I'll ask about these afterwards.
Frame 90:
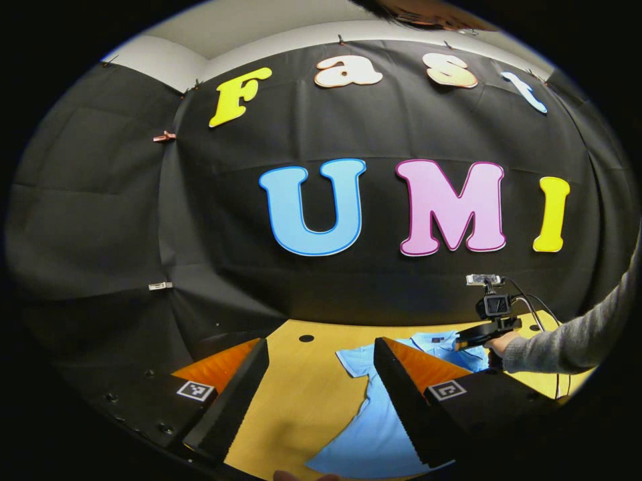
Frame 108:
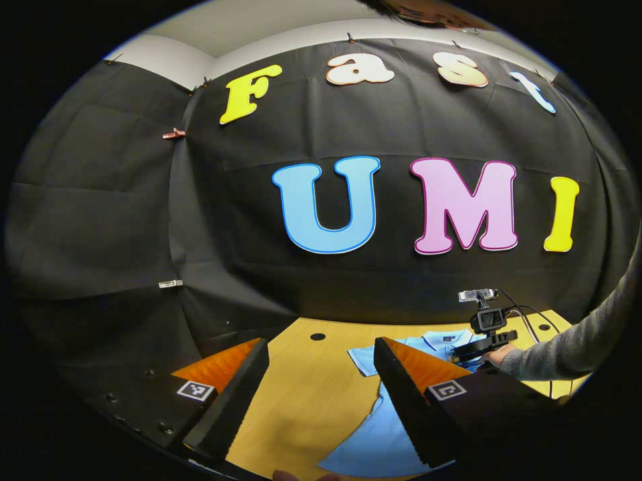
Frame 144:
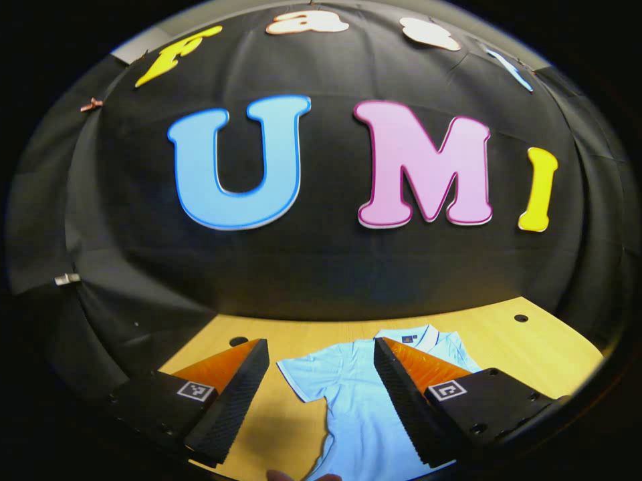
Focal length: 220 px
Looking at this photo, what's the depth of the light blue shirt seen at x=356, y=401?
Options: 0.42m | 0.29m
0.29m
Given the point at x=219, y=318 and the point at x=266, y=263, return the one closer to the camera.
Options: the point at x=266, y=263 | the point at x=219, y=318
the point at x=266, y=263
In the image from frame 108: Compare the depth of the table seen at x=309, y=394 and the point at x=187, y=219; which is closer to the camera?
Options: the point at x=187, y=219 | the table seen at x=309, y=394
the table seen at x=309, y=394
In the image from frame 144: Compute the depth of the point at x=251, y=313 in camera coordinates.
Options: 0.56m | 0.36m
0.56m
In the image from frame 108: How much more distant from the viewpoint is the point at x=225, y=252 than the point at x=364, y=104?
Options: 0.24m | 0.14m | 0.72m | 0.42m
0.24m
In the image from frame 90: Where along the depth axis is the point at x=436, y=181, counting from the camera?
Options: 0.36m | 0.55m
0.55m
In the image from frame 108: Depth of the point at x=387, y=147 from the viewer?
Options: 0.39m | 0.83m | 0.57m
0.57m
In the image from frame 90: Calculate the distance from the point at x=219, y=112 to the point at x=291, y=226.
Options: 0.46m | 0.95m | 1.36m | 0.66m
0.66m
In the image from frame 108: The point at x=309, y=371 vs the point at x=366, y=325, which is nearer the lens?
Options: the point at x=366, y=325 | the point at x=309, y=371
the point at x=309, y=371
